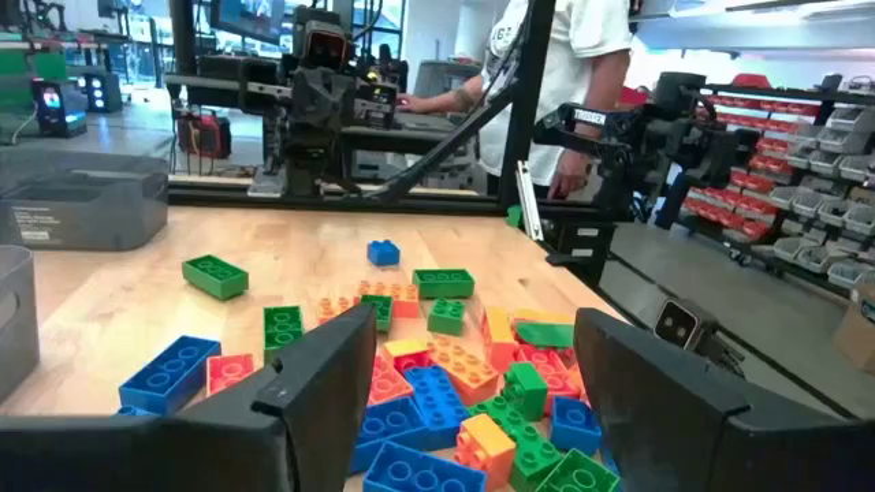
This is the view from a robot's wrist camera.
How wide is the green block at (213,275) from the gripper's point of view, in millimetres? 36 mm.
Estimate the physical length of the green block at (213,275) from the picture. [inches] 2.7 in.
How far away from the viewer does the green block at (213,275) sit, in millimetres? 439 mm.
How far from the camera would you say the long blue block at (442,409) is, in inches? 12.0 in.
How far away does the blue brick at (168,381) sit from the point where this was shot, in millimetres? 298 mm.
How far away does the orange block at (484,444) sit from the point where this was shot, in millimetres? 267 mm.
